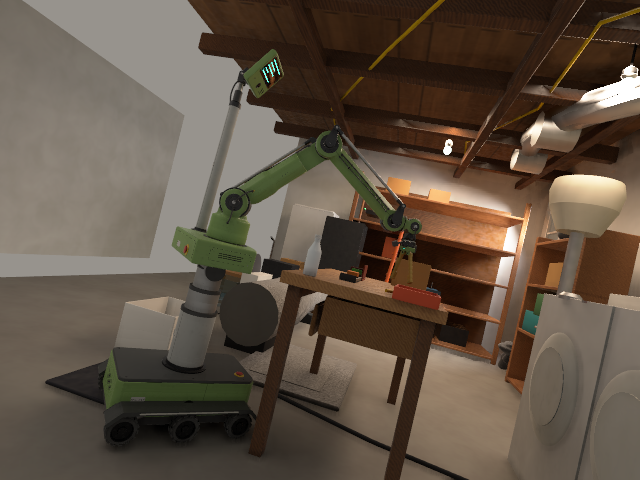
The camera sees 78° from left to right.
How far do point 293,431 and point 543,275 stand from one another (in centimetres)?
328.9

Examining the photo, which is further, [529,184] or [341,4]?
[529,184]

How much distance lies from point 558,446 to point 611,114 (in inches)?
94.20

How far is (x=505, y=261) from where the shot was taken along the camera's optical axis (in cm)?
585.0

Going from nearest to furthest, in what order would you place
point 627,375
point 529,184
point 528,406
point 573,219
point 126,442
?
1. point 627,375
2. point 126,442
3. point 528,406
4. point 573,219
5. point 529,184

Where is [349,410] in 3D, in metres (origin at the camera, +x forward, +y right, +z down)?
(2.361, 0.177, 1.022)

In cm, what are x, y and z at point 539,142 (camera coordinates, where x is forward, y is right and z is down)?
(342.8, 191.1, -84.9)

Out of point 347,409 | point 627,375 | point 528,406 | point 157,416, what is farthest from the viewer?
point 347,409

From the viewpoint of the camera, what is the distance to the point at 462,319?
227.20 inches

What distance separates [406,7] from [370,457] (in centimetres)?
253.0

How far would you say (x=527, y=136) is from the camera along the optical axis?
3.939m

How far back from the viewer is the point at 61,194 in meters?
5.138

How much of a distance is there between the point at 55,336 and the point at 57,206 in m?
3.391

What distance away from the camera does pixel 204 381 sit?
1.684 meters

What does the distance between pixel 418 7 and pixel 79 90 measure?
4.565 meters

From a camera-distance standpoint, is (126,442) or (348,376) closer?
(126,442)

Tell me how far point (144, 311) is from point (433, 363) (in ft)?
9.796

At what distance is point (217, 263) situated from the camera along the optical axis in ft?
5.236

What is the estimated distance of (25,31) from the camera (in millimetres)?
4246

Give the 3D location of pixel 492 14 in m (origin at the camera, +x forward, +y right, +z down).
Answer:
(2.309, 1.011, -1.322)

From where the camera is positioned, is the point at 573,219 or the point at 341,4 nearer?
the point at 341,4

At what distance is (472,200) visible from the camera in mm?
5997

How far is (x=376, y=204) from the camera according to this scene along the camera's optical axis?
1812mm
